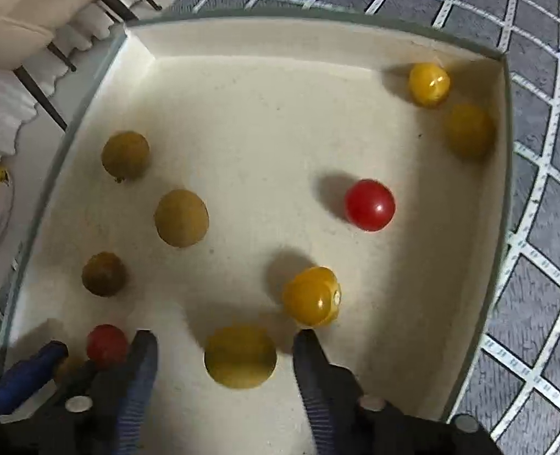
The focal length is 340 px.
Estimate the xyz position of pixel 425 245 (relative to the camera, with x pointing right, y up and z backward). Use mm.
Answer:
(59, -6, -129)

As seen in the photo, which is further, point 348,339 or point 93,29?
point 93,29

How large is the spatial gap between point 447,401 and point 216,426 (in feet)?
0.32

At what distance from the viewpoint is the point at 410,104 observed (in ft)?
0.47

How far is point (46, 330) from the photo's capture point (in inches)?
6.48

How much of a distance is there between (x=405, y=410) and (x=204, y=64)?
205 mm

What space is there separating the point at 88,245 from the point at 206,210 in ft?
0.26

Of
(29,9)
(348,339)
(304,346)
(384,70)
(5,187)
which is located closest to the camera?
(304,346)

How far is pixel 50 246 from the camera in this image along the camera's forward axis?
16.4cm

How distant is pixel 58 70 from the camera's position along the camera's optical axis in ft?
3.65

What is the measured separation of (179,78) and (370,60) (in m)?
0.11

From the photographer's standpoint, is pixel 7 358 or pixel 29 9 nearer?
pixel 7 358

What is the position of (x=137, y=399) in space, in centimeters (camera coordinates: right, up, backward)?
(-3.9, -4.8, -7.9)

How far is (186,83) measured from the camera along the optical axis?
0.18m

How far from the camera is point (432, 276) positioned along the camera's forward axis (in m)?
0.12

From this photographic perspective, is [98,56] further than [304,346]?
Yes

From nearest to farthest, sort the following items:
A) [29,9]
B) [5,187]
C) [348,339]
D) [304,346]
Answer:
[304,346], [348,339], [29,9], [5,187]

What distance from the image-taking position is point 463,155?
13.0 centimetres

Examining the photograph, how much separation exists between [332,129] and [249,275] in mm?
76

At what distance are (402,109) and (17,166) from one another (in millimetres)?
1520

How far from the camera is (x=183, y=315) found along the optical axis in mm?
146

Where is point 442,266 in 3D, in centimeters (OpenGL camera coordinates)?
(6.6, -1.4, -12.5)

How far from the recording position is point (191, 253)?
0.15m
